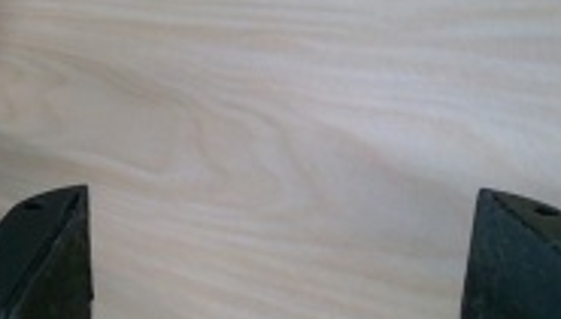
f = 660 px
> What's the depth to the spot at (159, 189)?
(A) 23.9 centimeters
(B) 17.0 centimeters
A
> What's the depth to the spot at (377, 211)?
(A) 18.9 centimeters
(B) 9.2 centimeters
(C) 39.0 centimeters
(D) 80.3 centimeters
A
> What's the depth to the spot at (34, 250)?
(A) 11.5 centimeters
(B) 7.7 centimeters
B
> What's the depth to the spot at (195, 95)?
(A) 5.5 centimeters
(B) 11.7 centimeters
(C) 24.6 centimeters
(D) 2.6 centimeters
C
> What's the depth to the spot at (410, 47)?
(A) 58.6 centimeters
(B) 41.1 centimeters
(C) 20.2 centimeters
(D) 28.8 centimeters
C
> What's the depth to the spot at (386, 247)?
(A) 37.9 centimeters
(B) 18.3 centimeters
B
